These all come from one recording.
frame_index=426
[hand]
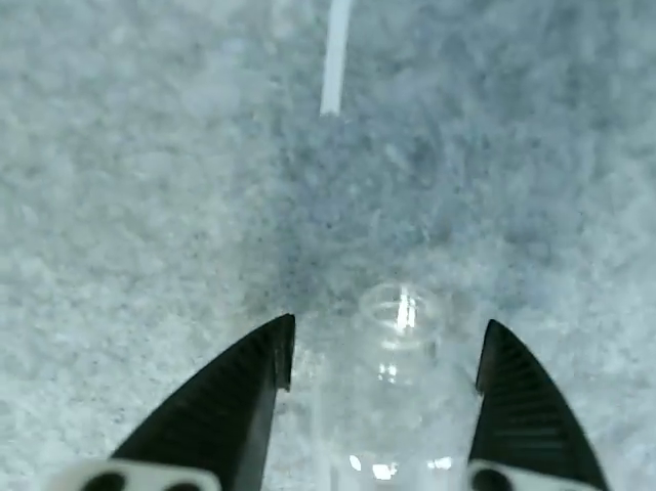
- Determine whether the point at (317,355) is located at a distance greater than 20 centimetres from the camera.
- no
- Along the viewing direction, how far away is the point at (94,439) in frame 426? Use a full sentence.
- The estimated depth of the point at (94,439) in frame 426 from the camera is 14.8 centimetres.
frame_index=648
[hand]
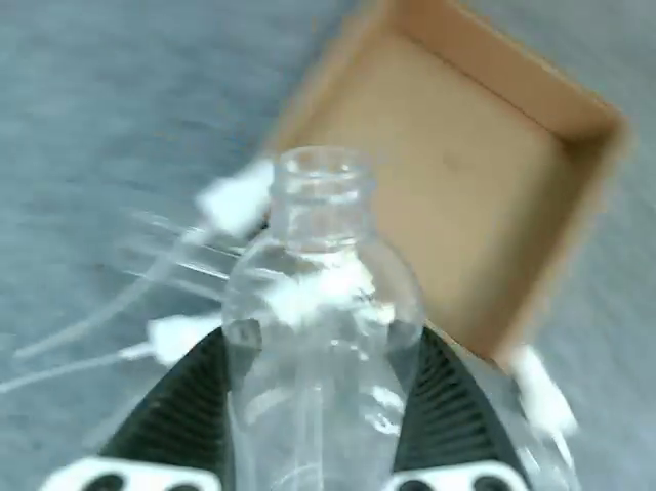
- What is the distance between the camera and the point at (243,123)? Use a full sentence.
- From the viewpoint of this photo, the point at (243,123) is 27.2 centimetres away.
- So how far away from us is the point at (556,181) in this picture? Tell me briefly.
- The point at (556,181) is at a depth of 28.3 centimetres.
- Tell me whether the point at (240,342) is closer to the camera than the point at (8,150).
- yes
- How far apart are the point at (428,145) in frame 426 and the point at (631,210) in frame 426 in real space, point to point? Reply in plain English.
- Straight-line distance, the point at (428,145) in frame 426 to the point at (631,210) in frame 426: 5.3 centimetres.
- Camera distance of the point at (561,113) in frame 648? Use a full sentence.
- The depth of the point at (561,113) in frame 648 is 27.0 centimetres.
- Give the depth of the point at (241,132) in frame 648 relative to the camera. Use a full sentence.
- The camera is separated from the point at (241,132) in frame 648 by 27.1 centimetres.
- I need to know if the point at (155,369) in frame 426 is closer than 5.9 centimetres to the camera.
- no
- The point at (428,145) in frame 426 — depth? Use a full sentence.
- Seen from the camera, the point at (428,145) in frame 426 lies at a depth of 10.6 centimetres.
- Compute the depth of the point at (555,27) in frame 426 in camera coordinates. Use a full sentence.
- The point at (555,27) in frame 426 sits 9.5 centimetres from the camera.
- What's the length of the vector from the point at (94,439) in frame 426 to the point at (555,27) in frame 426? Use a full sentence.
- The point at (94,439) in frame 426 and the point at (555,27) in frame 426 sit about 17.1 centimetres from each other.
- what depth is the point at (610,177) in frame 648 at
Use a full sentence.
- The point at (610,177) in frame 648 has a depth from the camera of 25.3 centimetres.
